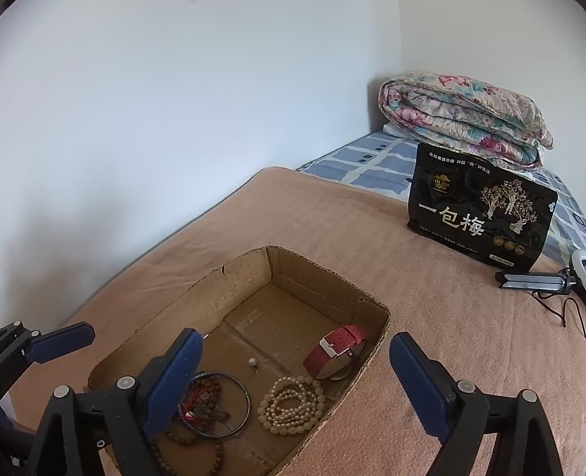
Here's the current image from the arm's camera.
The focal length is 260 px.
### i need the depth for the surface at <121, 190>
349 millimeters.

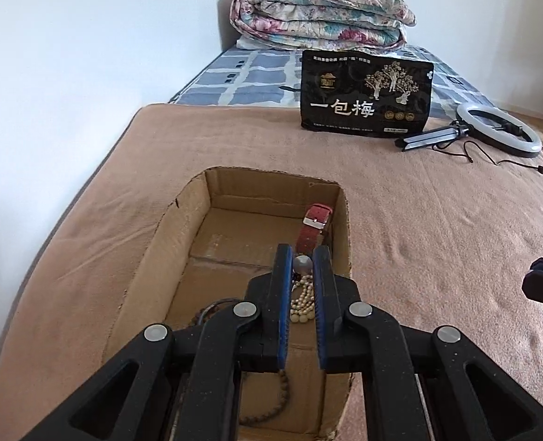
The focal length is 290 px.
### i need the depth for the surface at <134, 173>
423 millimeters.

